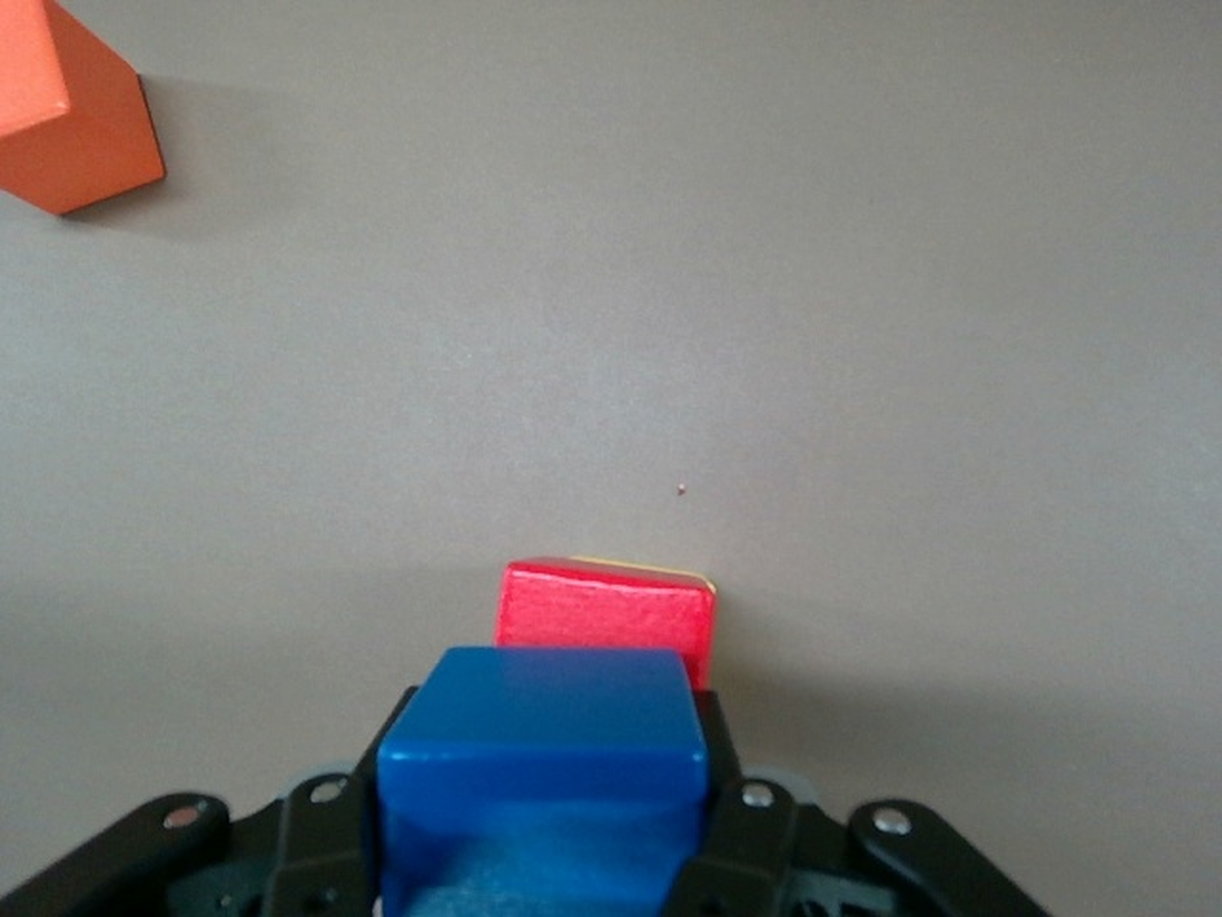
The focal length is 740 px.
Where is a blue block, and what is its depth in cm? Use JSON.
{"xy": [545, 772], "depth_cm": 11.8}
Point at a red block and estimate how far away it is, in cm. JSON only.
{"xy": [558, 600], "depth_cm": 16.8}
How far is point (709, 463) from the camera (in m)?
0.27
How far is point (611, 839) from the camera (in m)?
0.12
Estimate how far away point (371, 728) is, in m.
0.27
